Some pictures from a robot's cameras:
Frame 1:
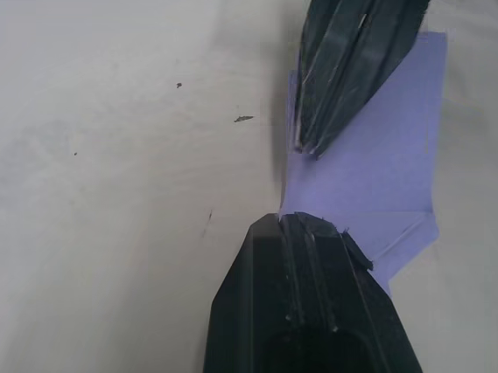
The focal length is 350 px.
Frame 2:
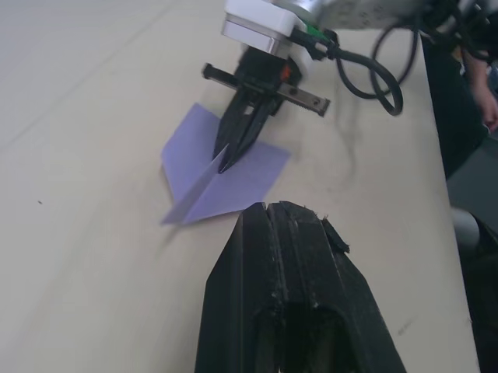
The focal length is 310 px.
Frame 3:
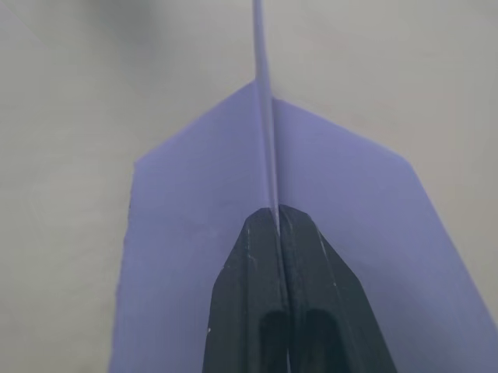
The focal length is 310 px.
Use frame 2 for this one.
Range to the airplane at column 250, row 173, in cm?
approximately 23.7 centimetres
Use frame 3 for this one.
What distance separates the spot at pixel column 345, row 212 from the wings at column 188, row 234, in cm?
approximately 5.7 centimetres
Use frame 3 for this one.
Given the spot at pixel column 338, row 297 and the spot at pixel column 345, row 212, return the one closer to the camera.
the spot at pixel column 338, row 297
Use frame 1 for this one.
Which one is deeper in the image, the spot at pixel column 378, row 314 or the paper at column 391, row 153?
the paper at column 391, row 153
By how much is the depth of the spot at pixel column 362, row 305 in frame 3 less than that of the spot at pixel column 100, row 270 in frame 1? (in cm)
2.2 centimetres
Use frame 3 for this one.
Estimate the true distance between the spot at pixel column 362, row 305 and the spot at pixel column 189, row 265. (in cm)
approximately 5.3 centimetres
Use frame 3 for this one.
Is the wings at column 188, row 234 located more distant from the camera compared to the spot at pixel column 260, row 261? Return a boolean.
true
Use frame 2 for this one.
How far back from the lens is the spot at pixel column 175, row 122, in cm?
approximately 27.0 centimetres
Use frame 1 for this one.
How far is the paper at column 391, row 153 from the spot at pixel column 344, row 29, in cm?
approximately 3.9 centimetres
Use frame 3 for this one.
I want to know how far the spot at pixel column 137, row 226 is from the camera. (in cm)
approximately 10.6 centimetres
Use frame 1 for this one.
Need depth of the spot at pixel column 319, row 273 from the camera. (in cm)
approximately 6.3 centimetres
